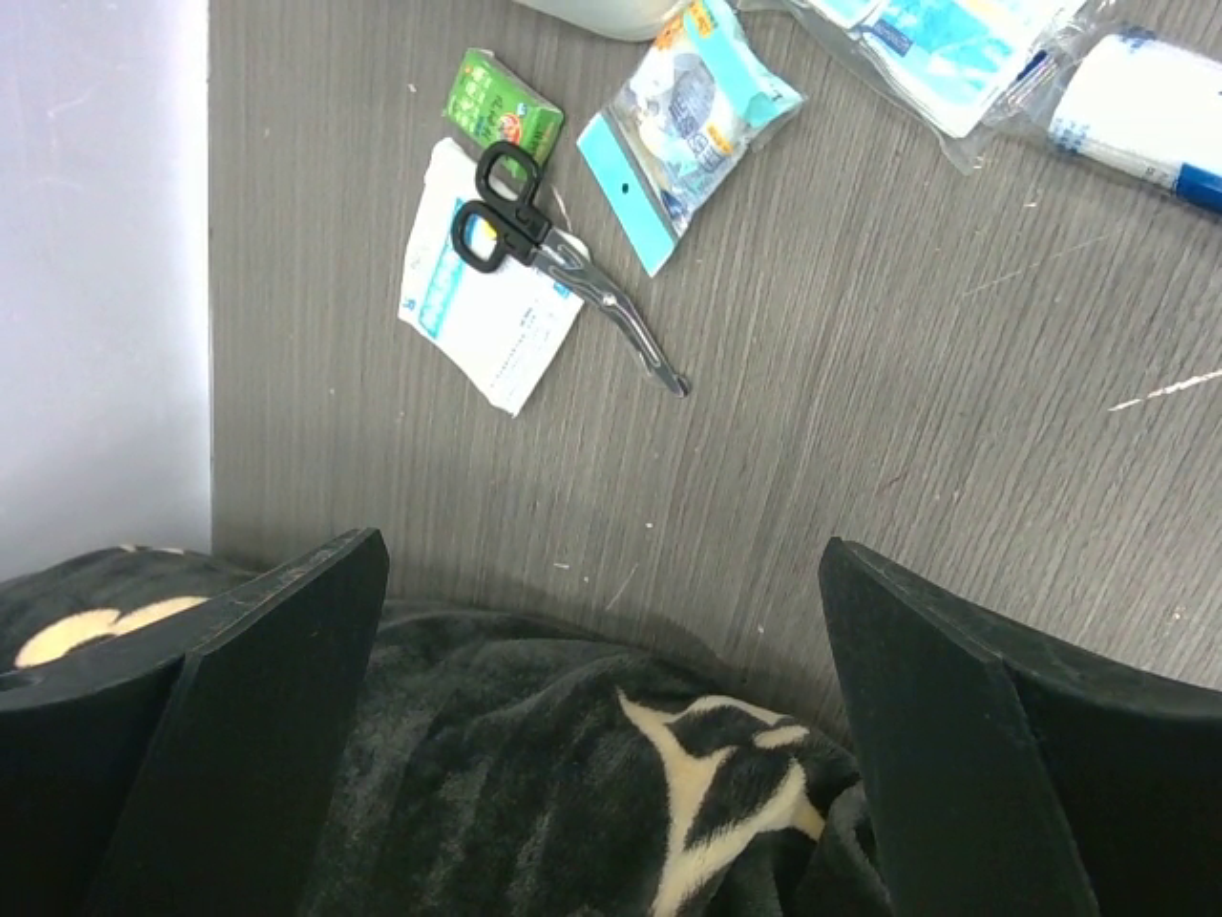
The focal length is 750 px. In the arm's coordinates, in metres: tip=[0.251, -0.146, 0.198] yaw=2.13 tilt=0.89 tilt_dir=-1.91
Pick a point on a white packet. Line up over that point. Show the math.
White packet: at (503, 323)
Spot straight below the gripper: (888, 423)
Offset right in the picture ~ -0.188 m
Offset up in the picture ~ 0.033 m
Picture right, in the arm's axes = (cos(yaw), sin(yaw)) = (cos(2.13), sin(2.13)) = (-0.531, 0.848)
Picture up, in the arm's axes = (-sin(yaw), cos(yaw)) = (-0.848, -0.531)
Move = offset right * picture right + offset up * picture up = -0.188 * (-0.531, 0.848) + 0.033 * (-0.848, -0.531) = (0.072, -0.177) m
Target = tip + move = (0.251, -0.146) + (0.072, -0.177) = (0.323, -0.323) m
Distance to move = sqrt(0.072**2 + (-0.177)**2) = 0.191 m
Already lined up (within 0.02 m)? 0.191 >= 0.02, so no
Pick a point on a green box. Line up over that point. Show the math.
Green box: at (493, 106)
Spot straight below the gripper: (888, 423)
Offset right in the picture ~ -0.185 m
Offset up in the picture ~ 0.134 m
Picture right, in the arm's axes = (cos(yaw), sin(yaw)) = (cos(2.13), sin(2.13)) = (-0.531, 0.848)
Picture up, in the arm's axes = (-sin(yaw), cos(yaw)) = (-0.848, -0.531)
Move = offset right * picture right + offset up * picture up = -0.185 * (-0.531, 0.848) + 0.134 * (-0.848, -0.531) = (-0.015, -0.228) m
Target = tip + move = (0.251, -0.146) + (-0.015, -0.228) = (0.236, -0.374) m
Distance to move = sqrt((-0.015)**2 + (-0.228)**2) = 0.228 m
Already lined up (within 0.02 m)? 0.228 >= 0.02, so no
